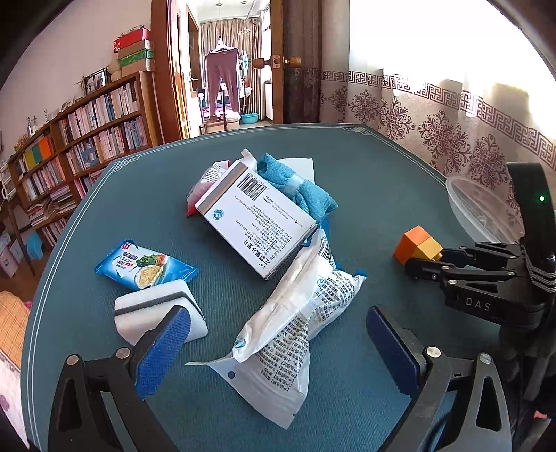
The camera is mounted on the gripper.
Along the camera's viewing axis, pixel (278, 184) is 8 inches out.
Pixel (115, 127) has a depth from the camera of 36 inches.
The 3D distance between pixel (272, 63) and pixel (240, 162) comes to 27 inches.
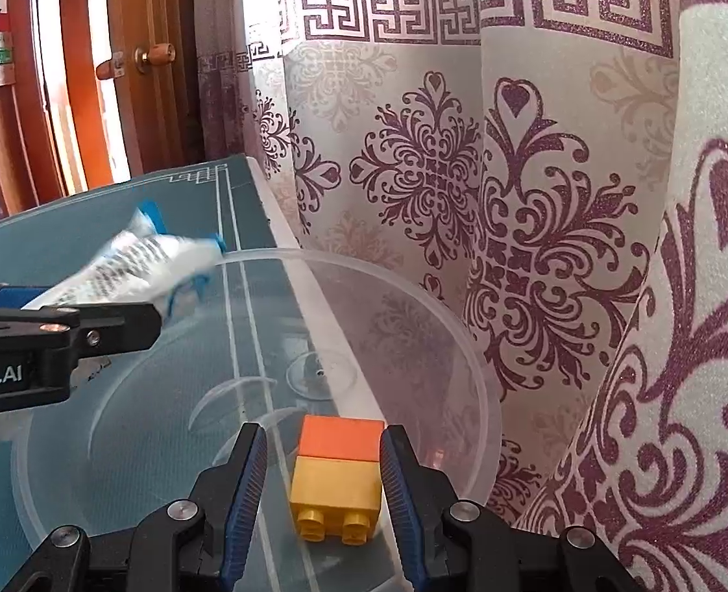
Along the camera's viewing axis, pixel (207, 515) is 3 inches out.
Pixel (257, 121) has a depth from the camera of 18 inches.
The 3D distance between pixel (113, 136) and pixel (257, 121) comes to 102 inches.
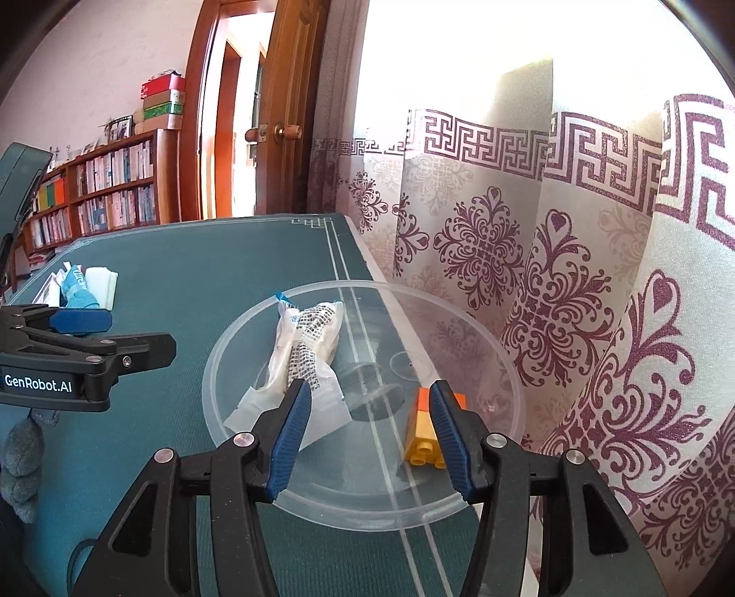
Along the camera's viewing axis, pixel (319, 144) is 37 inches out.
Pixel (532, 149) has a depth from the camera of 8 inches.
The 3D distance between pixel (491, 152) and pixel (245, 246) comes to 15 inches.
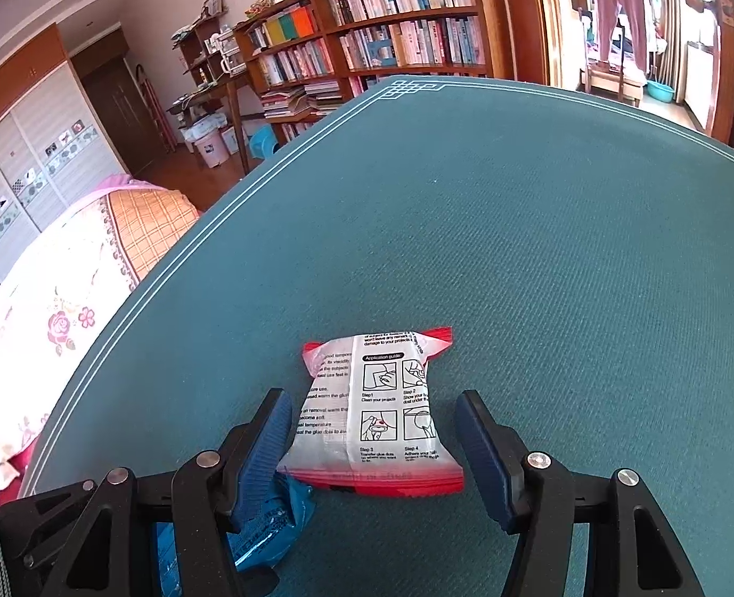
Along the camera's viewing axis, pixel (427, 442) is 4 inches out.
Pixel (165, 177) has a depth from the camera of 119 inches.
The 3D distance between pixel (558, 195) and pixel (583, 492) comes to 7 inches.
